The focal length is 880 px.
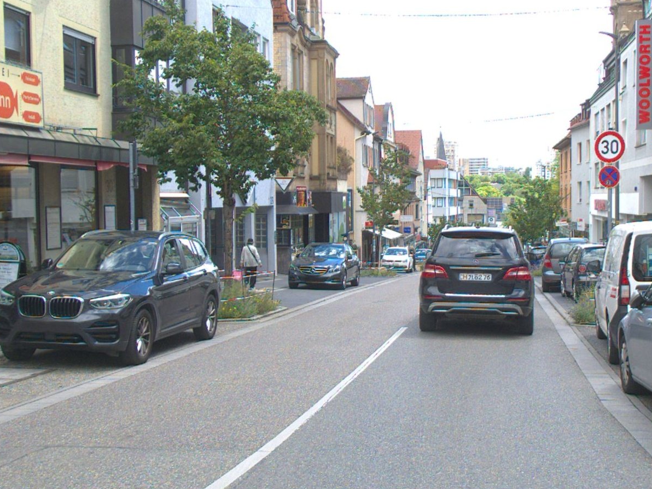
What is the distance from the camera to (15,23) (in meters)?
18.3

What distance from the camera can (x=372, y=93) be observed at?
6684 centimetres

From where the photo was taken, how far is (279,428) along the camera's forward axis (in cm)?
738

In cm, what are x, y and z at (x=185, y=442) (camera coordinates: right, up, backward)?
(-109, -147, -694)

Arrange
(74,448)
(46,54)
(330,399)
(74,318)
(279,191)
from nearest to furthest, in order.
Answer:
1. (74,448)
2. (330,399)
3. (74,318)
4. (46,54)
5. (279,191)

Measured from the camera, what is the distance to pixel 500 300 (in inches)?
536

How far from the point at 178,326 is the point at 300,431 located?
6.03 m

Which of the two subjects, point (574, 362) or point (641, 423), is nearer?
point (641, 423)

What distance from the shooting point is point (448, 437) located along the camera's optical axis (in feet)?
22.7

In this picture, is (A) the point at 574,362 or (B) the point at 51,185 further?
(B) the point at 51,185

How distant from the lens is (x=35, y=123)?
16568 millimetres

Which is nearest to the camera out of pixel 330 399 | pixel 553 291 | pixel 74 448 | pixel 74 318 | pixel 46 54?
pixel 74 448

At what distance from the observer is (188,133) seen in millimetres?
17382

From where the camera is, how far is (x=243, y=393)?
9.16 meters

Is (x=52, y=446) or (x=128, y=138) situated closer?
(x=52, y=446)

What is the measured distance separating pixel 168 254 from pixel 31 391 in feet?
14.2

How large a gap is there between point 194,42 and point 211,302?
8.00 m

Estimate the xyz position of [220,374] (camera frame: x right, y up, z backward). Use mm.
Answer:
(-1244, -1458, -10496)

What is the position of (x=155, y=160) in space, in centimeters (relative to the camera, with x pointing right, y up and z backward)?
(-419, 197, -2207)

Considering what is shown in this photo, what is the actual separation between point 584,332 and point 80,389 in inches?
358

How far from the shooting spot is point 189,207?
27.8 metres

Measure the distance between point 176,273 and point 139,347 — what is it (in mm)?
1551

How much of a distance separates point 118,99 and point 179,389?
14.0 m
